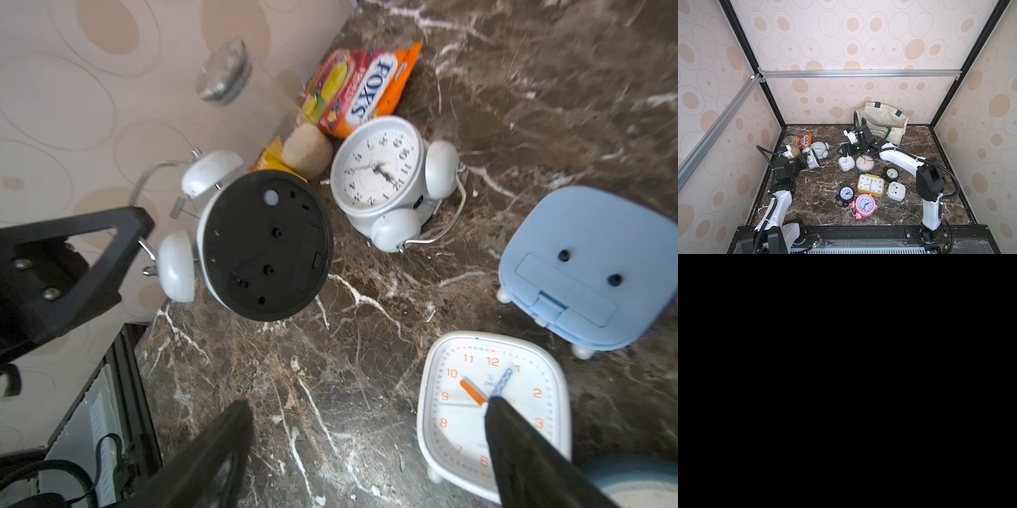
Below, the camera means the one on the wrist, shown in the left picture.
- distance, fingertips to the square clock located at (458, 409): 5.3 in
